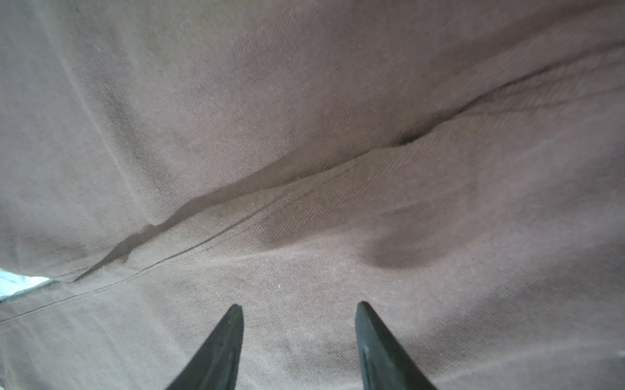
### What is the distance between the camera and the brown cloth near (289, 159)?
roughly 11.8cm

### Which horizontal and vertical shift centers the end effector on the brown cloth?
left by 0.3cm; up by 4.9cm

